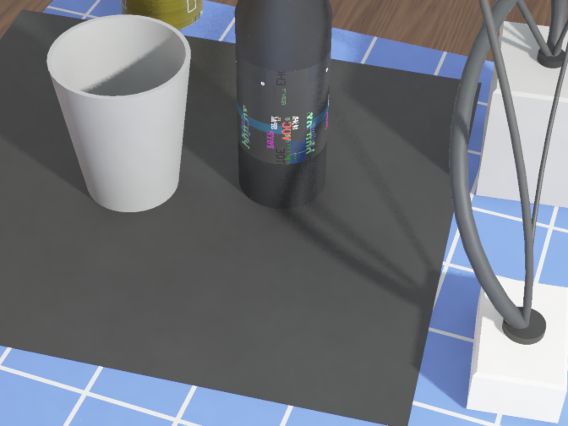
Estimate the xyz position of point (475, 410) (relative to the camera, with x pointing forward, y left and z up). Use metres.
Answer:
(0.672, -0.110, -0.114)

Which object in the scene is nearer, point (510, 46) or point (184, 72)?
point (184, 72)

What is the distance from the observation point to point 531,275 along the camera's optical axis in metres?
0.641

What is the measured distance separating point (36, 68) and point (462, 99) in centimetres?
39.1

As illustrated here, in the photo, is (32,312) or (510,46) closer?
(32,312)

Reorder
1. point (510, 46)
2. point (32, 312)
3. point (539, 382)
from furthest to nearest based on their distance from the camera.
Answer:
point (510, 46)
point (32, 312)
point (539, 382)

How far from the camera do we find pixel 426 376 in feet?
2.261

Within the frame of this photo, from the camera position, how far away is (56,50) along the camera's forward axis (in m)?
0.743

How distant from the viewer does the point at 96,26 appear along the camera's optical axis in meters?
0.765

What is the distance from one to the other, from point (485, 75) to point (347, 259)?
229 mm

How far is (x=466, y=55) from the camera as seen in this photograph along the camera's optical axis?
78.73 inches

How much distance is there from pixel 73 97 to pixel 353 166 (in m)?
0.211

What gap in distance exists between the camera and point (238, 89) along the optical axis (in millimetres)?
745

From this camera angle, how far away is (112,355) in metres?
0.698

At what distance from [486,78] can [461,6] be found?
4.097ft

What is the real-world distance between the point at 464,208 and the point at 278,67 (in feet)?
0.501

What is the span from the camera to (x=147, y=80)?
0.792m

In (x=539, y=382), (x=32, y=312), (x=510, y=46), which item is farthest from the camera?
(x=510, y=46)

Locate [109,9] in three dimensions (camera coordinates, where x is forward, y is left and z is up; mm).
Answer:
(961, 143, 166)

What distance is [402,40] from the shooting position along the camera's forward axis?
6.660ft

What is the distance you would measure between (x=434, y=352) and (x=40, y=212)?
28.0 centimetres

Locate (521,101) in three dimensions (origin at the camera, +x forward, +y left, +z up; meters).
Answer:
(0.739, -0.150, 0.071)
